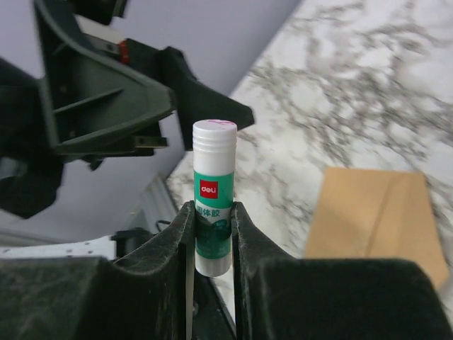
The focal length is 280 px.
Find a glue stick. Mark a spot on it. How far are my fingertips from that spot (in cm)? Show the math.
Where the fingertips would meet: at (217, 208), depth ~ 14.9 cm
Glue stick: at (214, 134), depth ~ 11.5 cm
Ahead = object depth - fingertip depth = 11.5 - 14.9 = -3.4 cm
Right of the fingertips ~ 0.0 cm
Down from the fingertips ~ -3.5 cm
Distance = sqrt(ahead**2 + right**2 + down**2) = sqrt((-3.4)**2 + 0.0**2 + (-3.5)**2) = 4.9 cm
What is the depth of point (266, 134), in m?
0.54
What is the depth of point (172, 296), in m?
0.07
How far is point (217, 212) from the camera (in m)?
0.13
